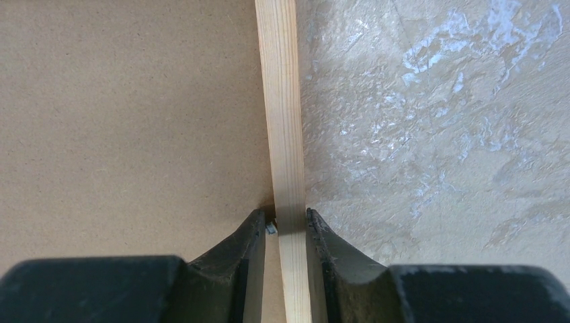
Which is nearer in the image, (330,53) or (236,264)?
(236,264)

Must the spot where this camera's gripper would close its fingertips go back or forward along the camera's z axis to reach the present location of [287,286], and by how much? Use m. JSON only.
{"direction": "forward", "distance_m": 0.021}

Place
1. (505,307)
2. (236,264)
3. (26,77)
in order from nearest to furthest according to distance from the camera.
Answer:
(505,307)
(236,264)
(26,77)

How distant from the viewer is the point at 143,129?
137 millimetres

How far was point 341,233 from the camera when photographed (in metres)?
0.170

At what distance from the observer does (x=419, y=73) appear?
132 mm

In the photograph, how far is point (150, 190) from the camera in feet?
0.491

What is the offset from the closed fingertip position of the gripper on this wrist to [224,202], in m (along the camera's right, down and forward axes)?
(-0.033, -0.006, 0.006)

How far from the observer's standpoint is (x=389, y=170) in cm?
15.3

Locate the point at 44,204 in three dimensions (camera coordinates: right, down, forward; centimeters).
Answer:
(-13.0, 2.1, 15.2)

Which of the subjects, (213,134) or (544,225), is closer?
(213,134)

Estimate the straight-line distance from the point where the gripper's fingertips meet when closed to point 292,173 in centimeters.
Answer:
2.3

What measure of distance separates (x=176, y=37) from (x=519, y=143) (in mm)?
171

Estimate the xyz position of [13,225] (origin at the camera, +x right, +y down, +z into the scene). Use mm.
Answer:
(-150, 32, 156)

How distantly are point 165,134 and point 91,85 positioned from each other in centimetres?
3.7

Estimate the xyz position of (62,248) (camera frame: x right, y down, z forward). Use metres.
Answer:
(-0.128, 0.047, 0.162)

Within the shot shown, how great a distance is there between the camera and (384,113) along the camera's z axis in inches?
5.52

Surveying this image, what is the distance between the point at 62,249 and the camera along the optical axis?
162mm

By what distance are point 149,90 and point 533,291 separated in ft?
0.461

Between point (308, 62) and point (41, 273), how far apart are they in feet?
0.391

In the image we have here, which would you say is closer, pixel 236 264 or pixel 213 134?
pixel 236 264

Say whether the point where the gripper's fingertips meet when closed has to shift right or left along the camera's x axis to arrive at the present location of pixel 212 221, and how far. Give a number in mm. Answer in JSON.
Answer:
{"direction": "left", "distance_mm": 40}

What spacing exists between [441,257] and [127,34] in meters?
0.204

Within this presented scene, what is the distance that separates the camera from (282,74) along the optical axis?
12.6 centimetres

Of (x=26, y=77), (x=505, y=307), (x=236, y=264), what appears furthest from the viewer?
(x=26, y=77)

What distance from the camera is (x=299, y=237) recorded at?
156mm

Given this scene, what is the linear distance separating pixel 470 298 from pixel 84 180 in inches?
6.68
